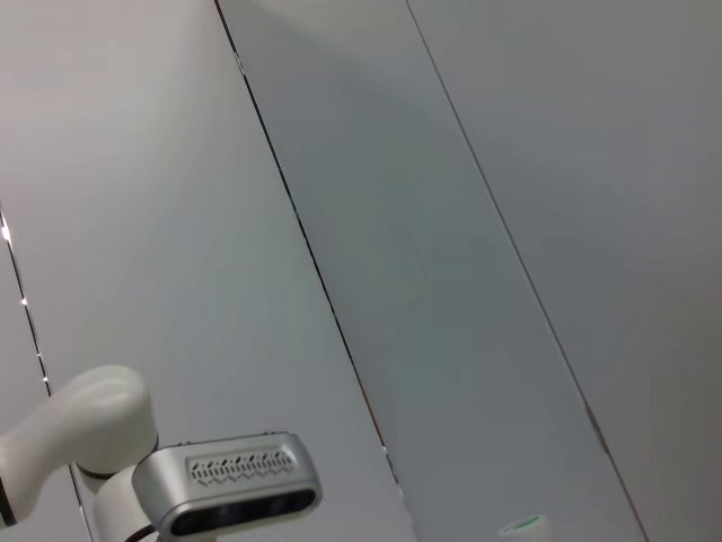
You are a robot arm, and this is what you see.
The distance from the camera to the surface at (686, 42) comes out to 525 mm.
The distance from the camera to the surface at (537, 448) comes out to 741 mm.
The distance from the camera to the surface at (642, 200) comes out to 580 mm.
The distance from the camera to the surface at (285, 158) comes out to 1066 mm.
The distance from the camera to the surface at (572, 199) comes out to 637 mm.
